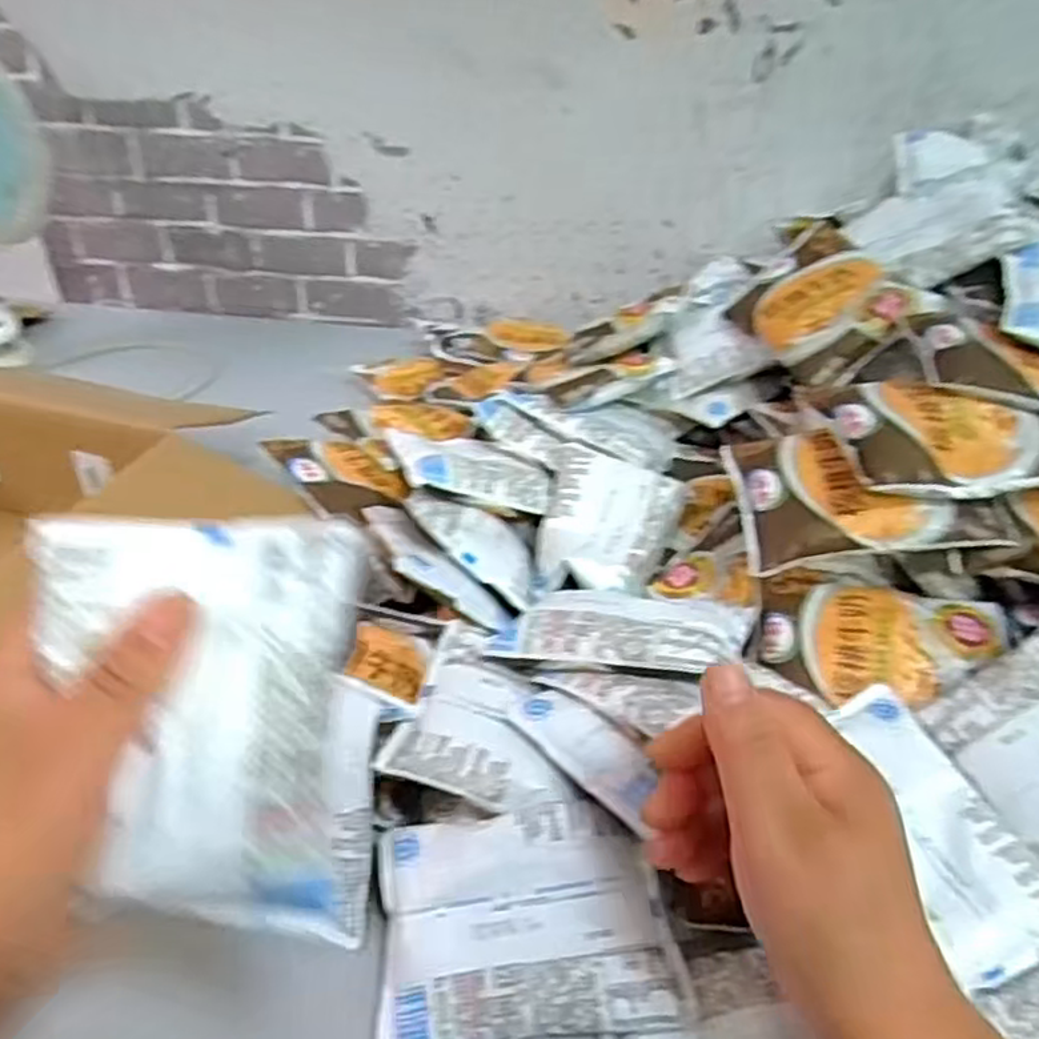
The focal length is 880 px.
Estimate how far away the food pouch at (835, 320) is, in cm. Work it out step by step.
Edges: (729, 315), (940, 300)
True span ~ 14.2 cm
Apparent span = sqrt((940 - 729)**2 + (315 - 300)**2) = 212 px
Distance = focal length * true span / apparent span = 880 * 14.2 / 212 = 58.9 cm
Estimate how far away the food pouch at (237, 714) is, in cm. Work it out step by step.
Edges: (229, 520), (229, 925)
True span ~ 12.5 cm
Apparent span = 925 - 520 = 405 px
Distance = focal length * true span / apparent span = 880 * 12.5 / 405 = 27.2 cm
